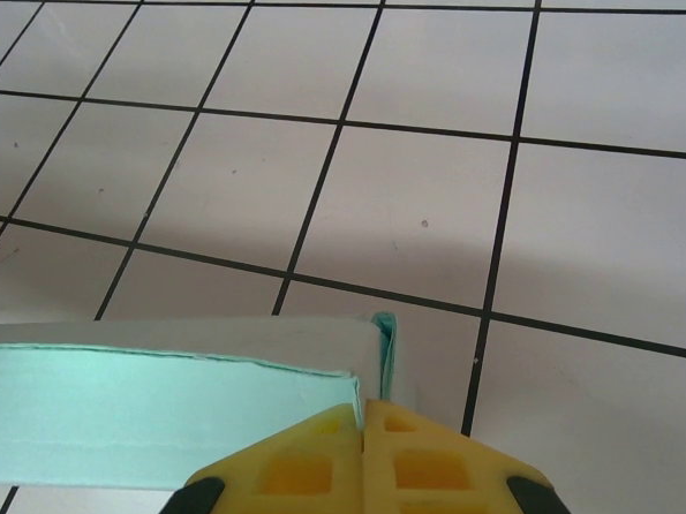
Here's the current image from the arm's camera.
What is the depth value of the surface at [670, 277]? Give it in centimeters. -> 19.7 centimeters
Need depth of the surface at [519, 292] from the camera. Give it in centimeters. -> 20.9 centimeters
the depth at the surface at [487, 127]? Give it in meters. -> 0.250 meters
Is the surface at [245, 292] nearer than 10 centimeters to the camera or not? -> No
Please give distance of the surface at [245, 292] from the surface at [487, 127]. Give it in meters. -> 0.159 meters
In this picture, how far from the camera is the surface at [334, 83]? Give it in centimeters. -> 28.7 centimeters
